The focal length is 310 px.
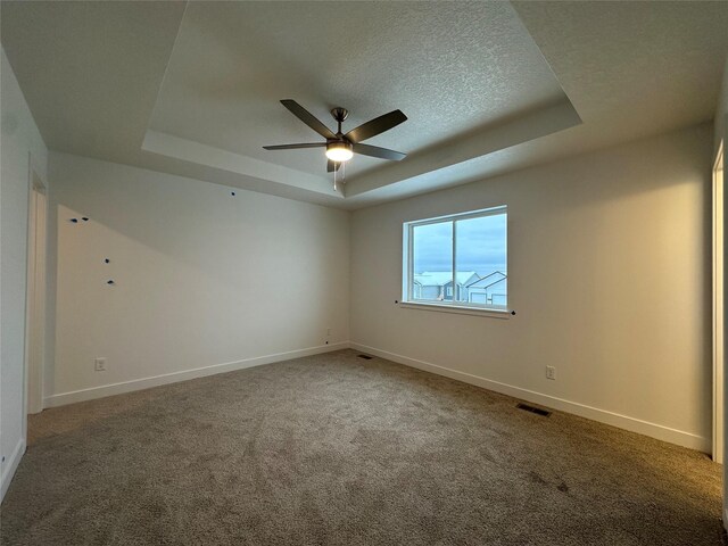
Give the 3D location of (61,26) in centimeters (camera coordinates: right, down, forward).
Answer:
(-141, -115, 145)

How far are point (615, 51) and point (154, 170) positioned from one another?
13.1 ft

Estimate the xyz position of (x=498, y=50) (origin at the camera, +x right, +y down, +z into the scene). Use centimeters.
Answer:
(78, -128, 179)

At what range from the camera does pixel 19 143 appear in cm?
196

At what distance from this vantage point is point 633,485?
1.86 m

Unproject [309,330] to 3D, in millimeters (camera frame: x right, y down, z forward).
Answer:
(-829, 881, 4777)

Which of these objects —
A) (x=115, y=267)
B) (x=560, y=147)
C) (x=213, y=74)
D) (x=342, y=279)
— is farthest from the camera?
(x=342, y=279)

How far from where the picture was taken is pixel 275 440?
7.59 feet

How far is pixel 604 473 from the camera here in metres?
1.97

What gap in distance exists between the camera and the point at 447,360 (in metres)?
3.86

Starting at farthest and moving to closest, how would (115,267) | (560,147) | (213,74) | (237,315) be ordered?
(237,315) → (115,267) → (560,147) → (213,74)

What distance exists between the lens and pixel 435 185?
12.5ft

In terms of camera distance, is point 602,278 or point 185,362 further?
point 185,362

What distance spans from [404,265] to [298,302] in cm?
166

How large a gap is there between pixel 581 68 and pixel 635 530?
7.81ft

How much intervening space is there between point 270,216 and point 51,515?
3426mm

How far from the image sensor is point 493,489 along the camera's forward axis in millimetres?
1808

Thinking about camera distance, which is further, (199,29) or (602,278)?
(602,278)

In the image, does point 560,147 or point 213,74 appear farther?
point 560,147

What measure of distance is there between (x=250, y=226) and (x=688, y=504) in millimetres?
4516

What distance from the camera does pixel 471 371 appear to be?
3615 mm

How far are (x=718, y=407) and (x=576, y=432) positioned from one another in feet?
2.92

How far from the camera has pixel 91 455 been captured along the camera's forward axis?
210 cm
